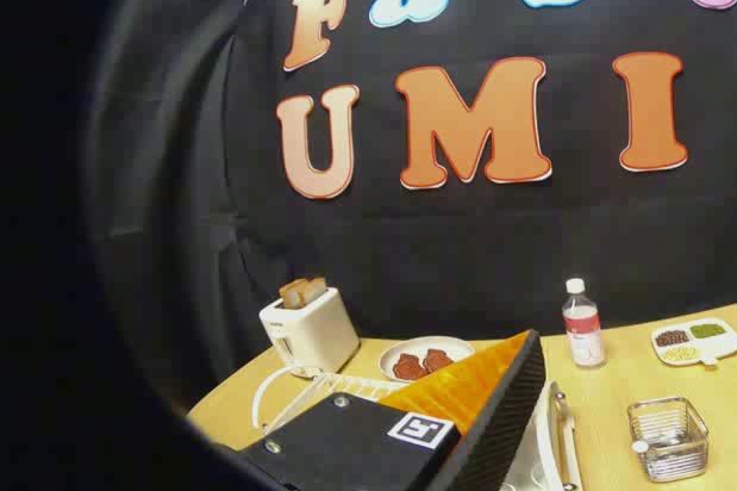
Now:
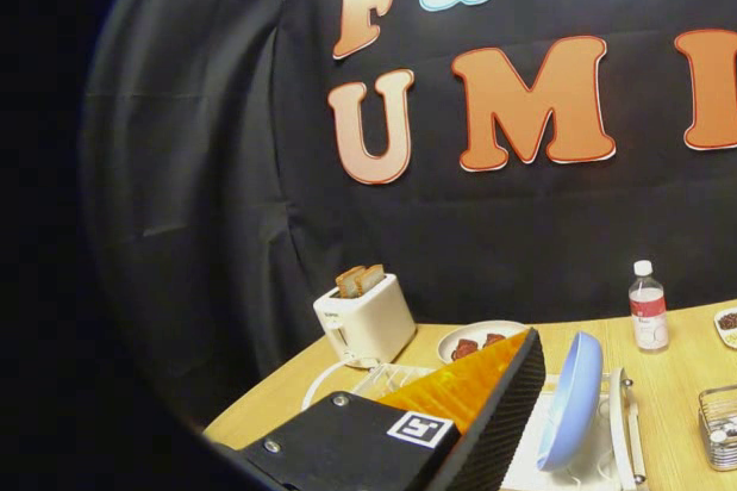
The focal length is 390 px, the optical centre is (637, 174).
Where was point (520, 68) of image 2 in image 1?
[461, 87]
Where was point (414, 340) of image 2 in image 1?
[358, 352]
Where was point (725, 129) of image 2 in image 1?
[661, 150]
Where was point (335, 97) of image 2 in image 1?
[283, 109]
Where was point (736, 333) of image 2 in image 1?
[677, 348]
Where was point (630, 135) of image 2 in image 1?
[566, 155]
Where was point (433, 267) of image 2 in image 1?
[373, 282]
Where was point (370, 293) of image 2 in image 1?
[313, 305]
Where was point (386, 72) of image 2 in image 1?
[332, 86]
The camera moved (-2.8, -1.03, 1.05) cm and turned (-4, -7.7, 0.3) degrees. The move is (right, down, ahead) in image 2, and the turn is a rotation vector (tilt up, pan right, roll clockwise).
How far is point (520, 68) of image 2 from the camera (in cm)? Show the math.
Match in image 1: (461, 87)
Lens distortion: too large to triangulate
Depth ≈ 79.9 cm
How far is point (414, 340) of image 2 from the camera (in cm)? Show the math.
Match in image 1: (358, 352)
Lens distortion: too large to triangulate
Depth ≈ 65.0 cm
